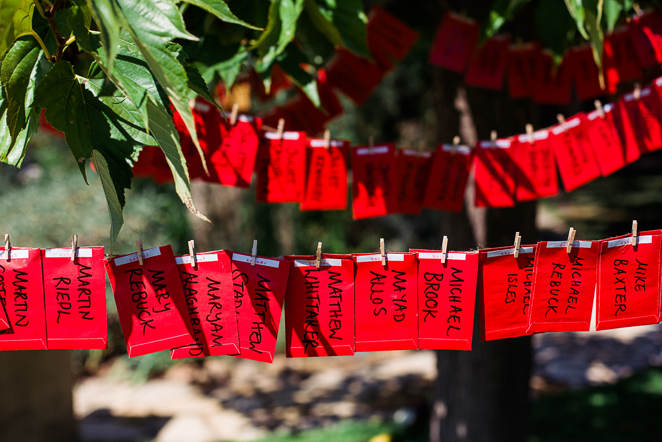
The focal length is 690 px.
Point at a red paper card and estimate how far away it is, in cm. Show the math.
Position in the image: (259, 303)
Edges: (257, 360), (259, 256)
Size in pixels = sqrt((259 - 257)^2 + (360 - 256)^2) = 104 px
Actual size: about 11.9 cm
Distance = focal length * actual size / size in pixels = 690 * 11.9 / 104 = 79.0 cm
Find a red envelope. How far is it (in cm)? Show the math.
Position in the image: (149, 302)
Edges: (136, 255), (163, 349)
Size in pixels = sqrt((163 - 136)^2 + (349 - 255)^2) = 98 px
Actual size: about 11.1 cm
Distance = focal length * actual size / size in pixels = 690 * 11.1 / 98 = 78.2 cm
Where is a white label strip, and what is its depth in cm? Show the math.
Position in the image: (509, 252)
Edges: (487, 255), (533, 249)
Size in pixels = sqrt((533 - 487)^2 + (255 - 249)^2) = 46 px
Actual size: about 5.5 cm
Distance = focal length * actual size / size in pixels = 690 * 5.5 / 46 = 82.5 cm
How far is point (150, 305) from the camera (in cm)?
78.2
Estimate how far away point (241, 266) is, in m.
0.797
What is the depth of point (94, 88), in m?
0.683
